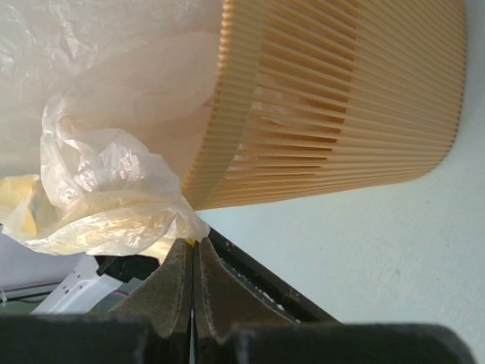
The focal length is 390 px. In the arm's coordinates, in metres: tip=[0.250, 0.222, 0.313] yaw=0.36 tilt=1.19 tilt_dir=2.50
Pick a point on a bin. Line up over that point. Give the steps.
Bin: pixel (342, 97)
Spot straight below the gripper: (473, 217)
Offset right in the image: about 0.004 m
Offset up in the image: about 0.069 m
Image right, in the arm's axes = (cos(yaw), sin(yaw)) = (cos(0.36), sin(0.36)) = (0.936, 0.352)
Image up, in the arm's axes = (-sin(yaw), cos(yaw)) = (-0.352, 0.936)
Move = offset right * image right + offset up * image up = 0.004 * (0.936, 0.352) + 0.069 * (-0.352, 0.936) = (-0.021, 0.066) m
Goal = tip + move = (0.250, 0.222) + (-0.021, 0.066) = (0.229, 0.288) m
Distance to move = sqrt((-0.021)^2 + 0.066^2) = 0.069 m
Lined up before the move (within 0.02 m)? 0.069 >= 0.02, so no
